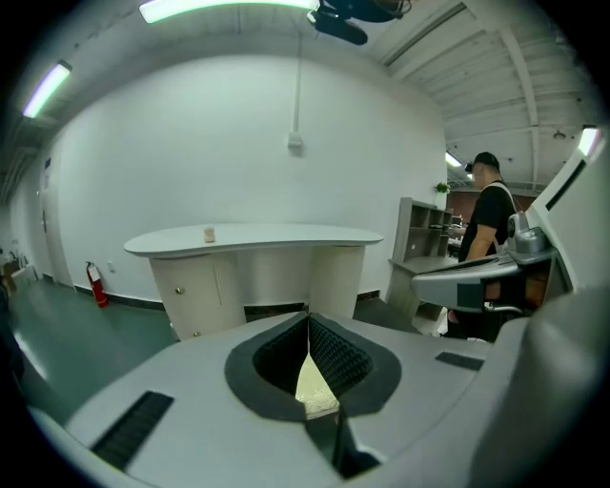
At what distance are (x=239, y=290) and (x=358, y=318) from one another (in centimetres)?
97.1

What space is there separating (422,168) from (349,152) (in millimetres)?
912

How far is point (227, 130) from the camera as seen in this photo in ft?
2.372

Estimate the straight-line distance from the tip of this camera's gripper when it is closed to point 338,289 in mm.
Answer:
616

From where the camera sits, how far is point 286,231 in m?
0.667

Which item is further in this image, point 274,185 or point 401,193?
point 401,193

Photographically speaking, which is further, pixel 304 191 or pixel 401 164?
pixel 401 164

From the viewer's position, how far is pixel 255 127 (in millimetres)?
764

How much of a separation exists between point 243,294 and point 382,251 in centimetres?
125.6

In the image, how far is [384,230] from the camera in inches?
46.71

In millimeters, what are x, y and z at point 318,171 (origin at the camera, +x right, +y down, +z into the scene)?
(90, -499, 934)

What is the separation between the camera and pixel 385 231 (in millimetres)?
1192

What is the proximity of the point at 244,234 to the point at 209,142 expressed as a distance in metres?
0.750

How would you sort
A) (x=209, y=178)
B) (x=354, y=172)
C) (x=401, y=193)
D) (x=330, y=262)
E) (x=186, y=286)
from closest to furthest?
(x=186, y=286) < (x=330, y=262) < (x=209, y=178) < (x=354, y=172) < (x=401, y=193)

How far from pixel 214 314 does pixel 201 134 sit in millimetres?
1065

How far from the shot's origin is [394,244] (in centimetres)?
125.6

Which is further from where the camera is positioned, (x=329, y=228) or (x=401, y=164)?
(x=401, y=164)

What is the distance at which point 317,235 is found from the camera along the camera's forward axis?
0.584m

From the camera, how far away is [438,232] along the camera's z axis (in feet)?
4.213

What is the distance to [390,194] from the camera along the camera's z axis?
111.7 centimetres

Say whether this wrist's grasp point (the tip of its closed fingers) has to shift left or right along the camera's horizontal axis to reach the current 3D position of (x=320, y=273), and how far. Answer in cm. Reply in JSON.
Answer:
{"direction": "right", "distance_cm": 6.6}

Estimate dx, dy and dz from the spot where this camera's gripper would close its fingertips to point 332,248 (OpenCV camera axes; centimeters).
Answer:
(11.0, -2.9, 52.4)

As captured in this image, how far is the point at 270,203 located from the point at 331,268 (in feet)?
1.896

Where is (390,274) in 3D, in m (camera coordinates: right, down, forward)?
(0.867, 0.322, 1.335)

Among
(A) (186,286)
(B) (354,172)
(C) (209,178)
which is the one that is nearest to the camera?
(A) (186,286)

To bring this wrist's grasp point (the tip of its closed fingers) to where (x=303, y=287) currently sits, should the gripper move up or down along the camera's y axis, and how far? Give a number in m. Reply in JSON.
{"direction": "down", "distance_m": 0.308}

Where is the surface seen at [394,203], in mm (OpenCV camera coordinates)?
(792, -353, 1148)
